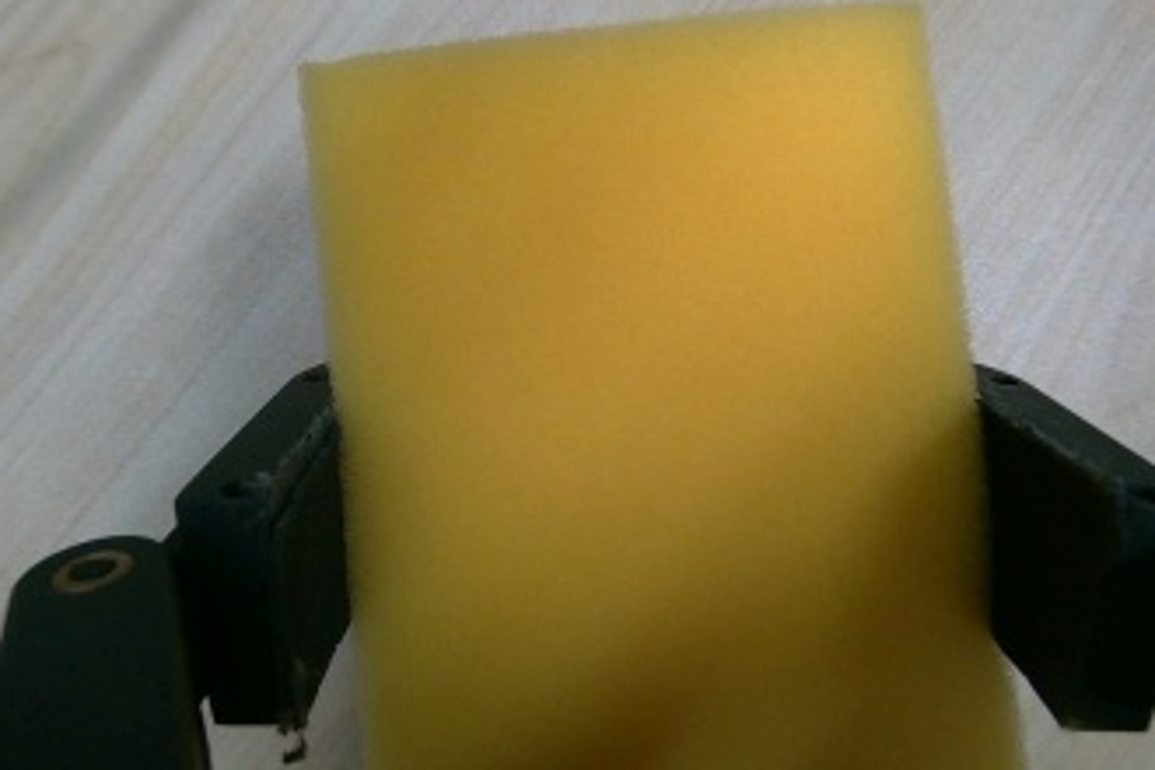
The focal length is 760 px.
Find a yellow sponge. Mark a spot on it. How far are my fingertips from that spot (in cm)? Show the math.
Where the fingertips would meet: pixel (646, 400), depth ≈ 11.4 cm
Yellow sponge: pixel (635, 404), depth ≈ 7.6 cm
Forward = object depth - fingertip depth = 7.6 - 11.4 = -3.8 cm
Right of the fingertips ≈ -0.4 cm
Down from the fingertips ≈ -0.2 cm
Total distance = sqrt(forward^2 + right^2 + down^2) = sqrt((-3.8)^2 + (-0.4)^2 + (-0.2)^2) = 3.8 cm
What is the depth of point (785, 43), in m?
0.077
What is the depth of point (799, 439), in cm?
7.6
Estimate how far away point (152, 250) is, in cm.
11.7
